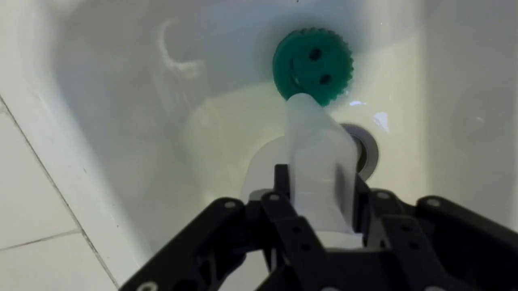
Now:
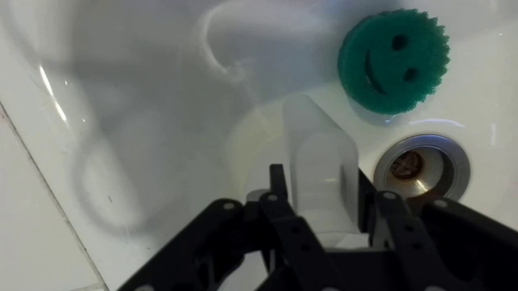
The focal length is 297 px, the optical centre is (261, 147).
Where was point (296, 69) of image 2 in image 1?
[240, 70]
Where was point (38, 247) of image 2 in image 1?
[32, 204]
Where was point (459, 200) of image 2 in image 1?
[371, 177]
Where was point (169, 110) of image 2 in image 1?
[131, 104]
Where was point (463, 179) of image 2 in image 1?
[373, 160]
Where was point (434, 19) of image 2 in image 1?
[340, 38]
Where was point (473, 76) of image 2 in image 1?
[377, 80]
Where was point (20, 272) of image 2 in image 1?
[19, 223]
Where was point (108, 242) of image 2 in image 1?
[84, 200]
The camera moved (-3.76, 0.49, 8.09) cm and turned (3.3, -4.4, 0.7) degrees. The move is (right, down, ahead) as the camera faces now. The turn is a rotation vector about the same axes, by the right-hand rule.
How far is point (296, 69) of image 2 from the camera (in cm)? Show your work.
Same point in image 1: (240, 70)
Lens distortion: small
Corrected for the turn = (240, 70) rotated by (-3.3, 4.4, -0.7) degrees = (262, 88)
Shift in x = 262 − 296 = -34 px
Pixels from centre = 262 − 261 = 1 px
Depth = (focal length × move right − pixels from centre × move ahead) / shift = (297 × (-3.76) − 1 × 8.09) / (-34) = (-1116.72 − 8.09) / (-34) = -1124.81 / (-34) = 33.1 cm
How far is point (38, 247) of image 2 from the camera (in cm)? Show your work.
Same point in image 1: (32, 204)
Lens distortion: small
Corrected for the turn = (32, 204) rotated by (-3.3, 4.4, -0.7) degrees = (65, 221)
Shift in x = 65 − 38 = 27 px
Pixels from centre = 65 − 261 = -196 px
Depth = (focal length × move right − pixels from centre × move ahead) / shift = (297 × (-3.76) − (-196) × 8.09) / 27 = (-1116.72 − (-1585.64)) / 27 = 468.92 / 27 = 17.4 cm
